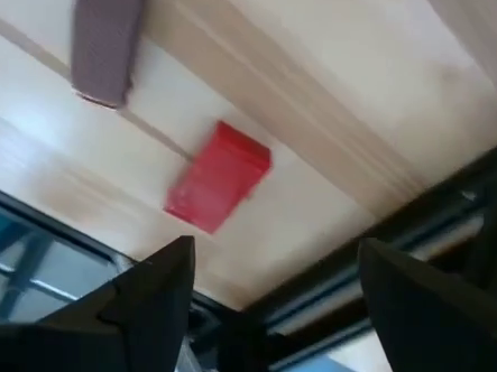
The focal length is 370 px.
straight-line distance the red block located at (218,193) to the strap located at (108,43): 91 mm
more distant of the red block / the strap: The red block
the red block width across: 36 mm
